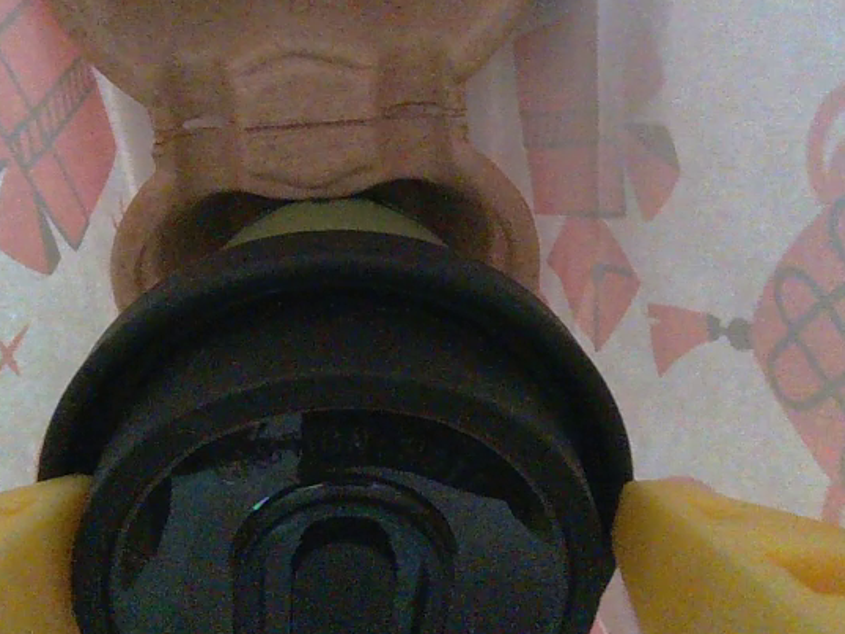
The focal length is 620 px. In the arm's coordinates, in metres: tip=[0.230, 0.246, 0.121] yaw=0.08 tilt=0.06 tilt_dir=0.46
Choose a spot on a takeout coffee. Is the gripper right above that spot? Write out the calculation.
Takeout coffee: pixel (346, 408)
Where the gripper would land: (364, 508)
Error right in the image: about -0.003 m
Error up in the image: about 0.026 m
Image right, in the arm's axes = (cos(yaw), sin(yaw)) = (cos(0.08), sin(0.08)) = (0.997, 0.080)
Image up, in the arm's axes = (-sin(yaw), cos(yaw)) = (-0.080, 0.997)
Move = error right * image right + error up * image up = -0.003 * (0.997, 0.080) + 0.026 * (-0.080, 0.997) = (-0.005, 0.026) m
New position = tip + move = (0.230, 0.246) + (-0.005, 0.026) = (0.225, 0.272) m
Length of the move = sqrt((-0.005)^2 + 0.026^2) = 0.026 m
Lined up (within 0.02 m)? 0.026 >= 0.02, so no
